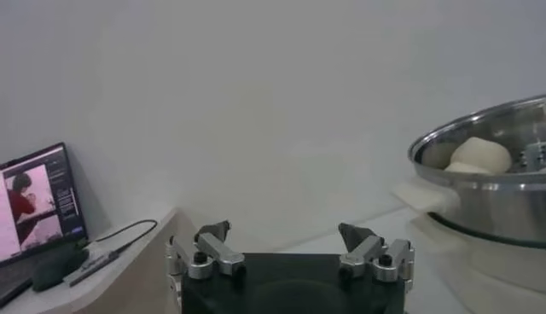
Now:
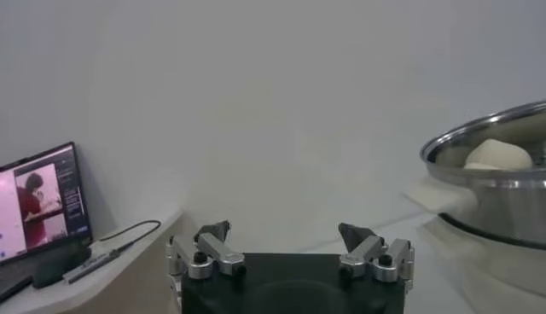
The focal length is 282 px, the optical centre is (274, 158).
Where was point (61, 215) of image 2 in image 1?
[55, 216]
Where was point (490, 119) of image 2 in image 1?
[471, 118]
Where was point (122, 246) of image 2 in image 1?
[120, 247]
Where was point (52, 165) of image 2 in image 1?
[43, 167]
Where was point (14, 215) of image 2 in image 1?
[6, 217]
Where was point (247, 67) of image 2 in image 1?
[239, 66]
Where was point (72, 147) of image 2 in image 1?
[62, 147]
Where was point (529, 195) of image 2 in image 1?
[507, 197]
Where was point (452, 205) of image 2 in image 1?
[437, 205]
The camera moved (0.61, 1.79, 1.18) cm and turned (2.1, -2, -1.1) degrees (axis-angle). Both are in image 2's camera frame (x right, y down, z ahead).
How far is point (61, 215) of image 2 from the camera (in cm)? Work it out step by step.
Same point in image 1: (55, 216)
Lens distortion: small
Corrected for the turn = (55, 216) rotated by (-2.1, 2, 1.1) degrees = (68, 221)
Shift in x = 68 − 61 = 7 px, too small to triangulate
Estimated depth ≈ 68.8 cm
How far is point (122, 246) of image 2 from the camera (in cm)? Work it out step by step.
Same point in image 1: (120, 247)
Lens distortion: small
Corrected for the turn = (120, 247) rotated by (-2.1, 2, 1.1) degrees = (129, 254)
Shift in y = 254 − 246 = 8 px, too small to triangulate
Estimated depth ≈ 51.8 cm
